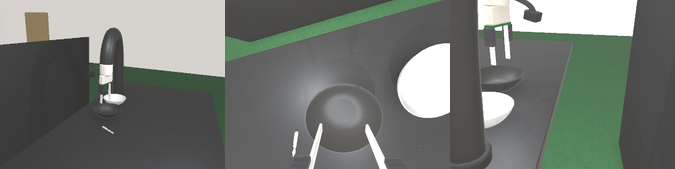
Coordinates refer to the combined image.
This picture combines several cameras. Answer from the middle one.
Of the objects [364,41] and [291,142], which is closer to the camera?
[364,41]

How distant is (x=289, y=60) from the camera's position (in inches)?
7.84

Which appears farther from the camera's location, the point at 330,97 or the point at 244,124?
the point at 244,124

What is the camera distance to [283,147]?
25.2 cm

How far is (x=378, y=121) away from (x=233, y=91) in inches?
13.92

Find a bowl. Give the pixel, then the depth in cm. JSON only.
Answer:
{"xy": [343, 117], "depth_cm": 22.6}

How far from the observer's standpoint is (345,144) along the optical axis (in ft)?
0.690

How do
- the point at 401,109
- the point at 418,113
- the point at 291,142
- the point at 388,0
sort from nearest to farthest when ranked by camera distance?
the point at 418,113 → the point at 401,109 → the point at 291,142 → the point at 388,0

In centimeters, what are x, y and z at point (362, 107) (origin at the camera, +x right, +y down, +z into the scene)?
(6.1, 5.7, 21.4)

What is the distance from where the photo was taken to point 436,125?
0.235m

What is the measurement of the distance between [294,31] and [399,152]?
3.342 ft

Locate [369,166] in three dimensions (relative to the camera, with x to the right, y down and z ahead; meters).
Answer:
(0.098, 0.252, 0.266)

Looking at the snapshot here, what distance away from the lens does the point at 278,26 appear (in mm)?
674

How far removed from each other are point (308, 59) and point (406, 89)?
24.2 cm

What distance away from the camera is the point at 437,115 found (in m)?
0.182

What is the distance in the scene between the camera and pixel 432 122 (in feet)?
0.764

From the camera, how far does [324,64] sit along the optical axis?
20.1 cm

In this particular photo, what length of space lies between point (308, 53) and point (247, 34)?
2.756ft
